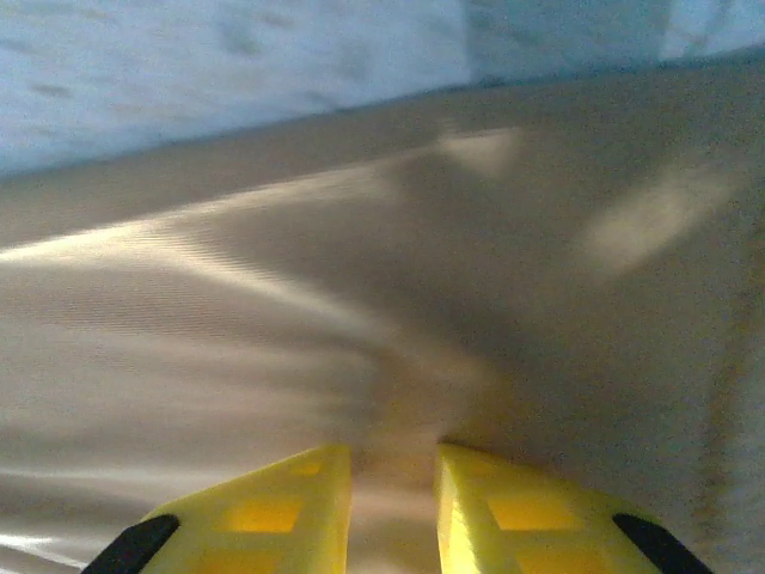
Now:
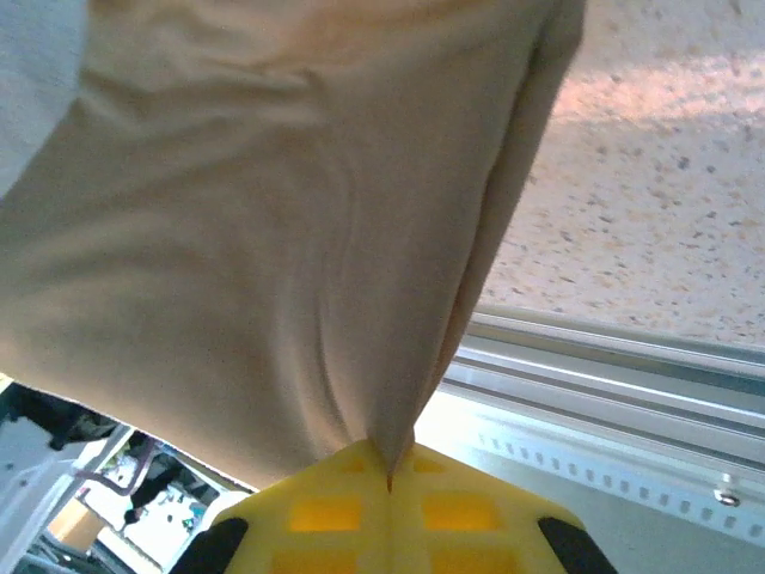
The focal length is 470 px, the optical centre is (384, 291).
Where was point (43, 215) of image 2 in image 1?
out of view
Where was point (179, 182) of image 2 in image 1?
out of view
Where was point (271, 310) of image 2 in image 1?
out of view
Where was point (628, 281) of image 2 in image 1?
out of view
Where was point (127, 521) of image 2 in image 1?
out of view
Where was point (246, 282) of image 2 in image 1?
out of view
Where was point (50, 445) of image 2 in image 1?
out of view
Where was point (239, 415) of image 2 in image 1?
out of view
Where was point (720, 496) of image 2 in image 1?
out of view
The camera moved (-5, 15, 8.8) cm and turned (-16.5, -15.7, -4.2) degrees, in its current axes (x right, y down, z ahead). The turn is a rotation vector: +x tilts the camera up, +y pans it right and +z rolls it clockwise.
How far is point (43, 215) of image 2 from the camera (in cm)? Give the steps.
Match in image 1: out of view, so can't triangulate
Depth by eye ≈ 22.1 cm
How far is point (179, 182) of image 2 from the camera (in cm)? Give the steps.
Match in image 1: out of view, so can't triangulate
Depth by eye ≈ 19.9 cm
